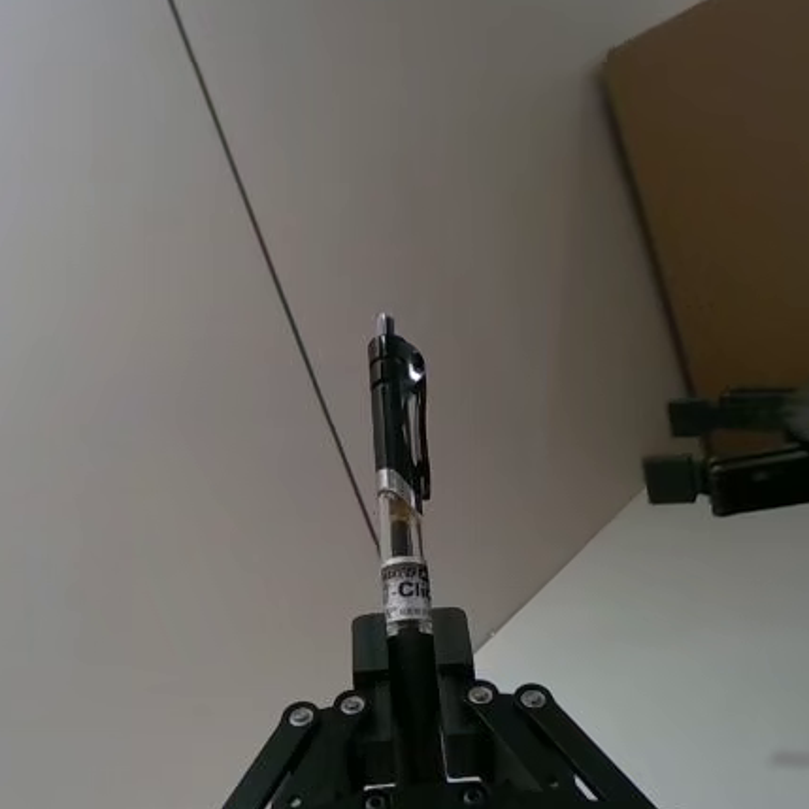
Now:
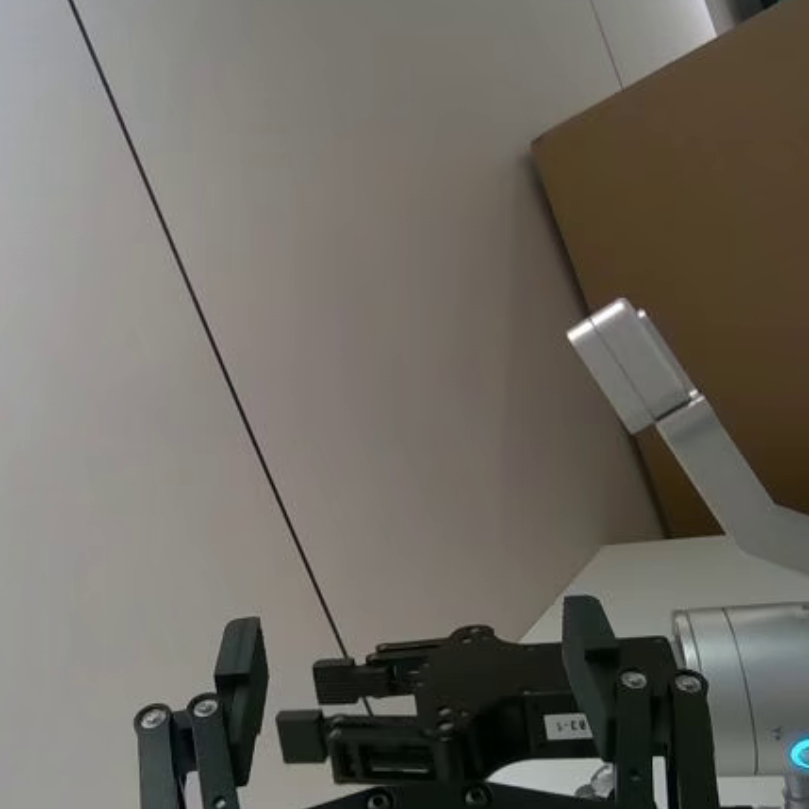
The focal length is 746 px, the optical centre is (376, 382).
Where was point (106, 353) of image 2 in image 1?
[189, 224]
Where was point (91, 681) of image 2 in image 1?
[171, 541]
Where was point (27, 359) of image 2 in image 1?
[113, 225]
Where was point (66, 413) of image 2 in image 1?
[150, 283]
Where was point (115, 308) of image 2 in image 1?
[199, 177]
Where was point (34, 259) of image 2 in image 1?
[120, 122]
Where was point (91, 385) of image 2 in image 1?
[174, 255]
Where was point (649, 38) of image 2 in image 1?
out of view
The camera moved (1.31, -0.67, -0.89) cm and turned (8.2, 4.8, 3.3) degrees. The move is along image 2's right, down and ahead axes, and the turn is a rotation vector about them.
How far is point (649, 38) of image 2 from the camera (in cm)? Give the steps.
Match in image 1: out of view, so can't triangulate
Depth ≈ 132.3 cm
